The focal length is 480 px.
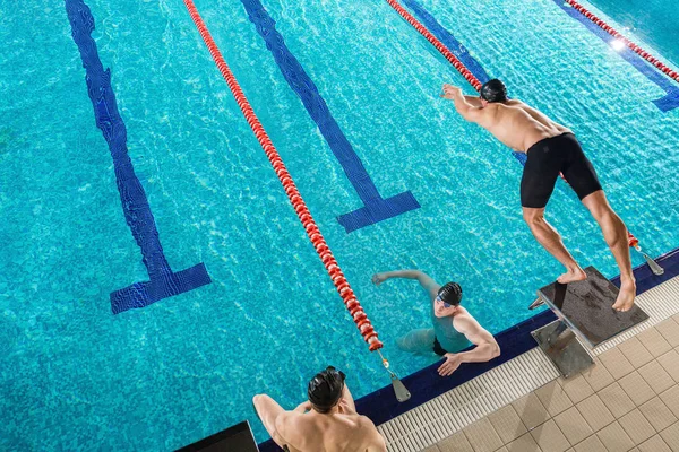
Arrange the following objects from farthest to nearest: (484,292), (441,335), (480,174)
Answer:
(480,174) > (484,292) > (441,335)

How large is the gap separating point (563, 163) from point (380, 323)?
1688 mm

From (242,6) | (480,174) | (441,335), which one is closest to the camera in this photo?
(441,335)

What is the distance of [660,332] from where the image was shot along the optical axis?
3.36 m

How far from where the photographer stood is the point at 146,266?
12.5ft

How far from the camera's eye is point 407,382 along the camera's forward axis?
10.6 feet

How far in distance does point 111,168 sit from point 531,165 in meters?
3.55

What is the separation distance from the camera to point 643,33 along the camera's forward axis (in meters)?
6.24

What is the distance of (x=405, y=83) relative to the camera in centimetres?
519

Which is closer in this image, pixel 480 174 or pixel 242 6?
pixel 480 174

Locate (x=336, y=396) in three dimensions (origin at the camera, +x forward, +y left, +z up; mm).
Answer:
(2252, 13, -795)

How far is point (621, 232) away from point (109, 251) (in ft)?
12.1

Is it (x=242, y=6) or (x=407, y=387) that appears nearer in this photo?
(x=407, y=387)

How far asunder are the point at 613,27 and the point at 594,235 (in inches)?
140

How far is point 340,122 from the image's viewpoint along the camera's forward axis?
4.86 m

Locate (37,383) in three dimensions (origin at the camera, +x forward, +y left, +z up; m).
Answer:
(3.22, 2.01, -1.05)

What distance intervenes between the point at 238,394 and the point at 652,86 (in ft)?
17.7

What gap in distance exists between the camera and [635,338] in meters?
3.33

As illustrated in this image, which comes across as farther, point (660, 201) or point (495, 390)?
point (660, 201)

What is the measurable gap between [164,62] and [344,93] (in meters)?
1.99

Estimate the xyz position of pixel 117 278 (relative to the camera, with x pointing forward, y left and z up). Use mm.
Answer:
(3725, 1716, -406)

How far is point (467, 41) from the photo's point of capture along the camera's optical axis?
228 inches

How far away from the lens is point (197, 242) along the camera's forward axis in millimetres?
3961
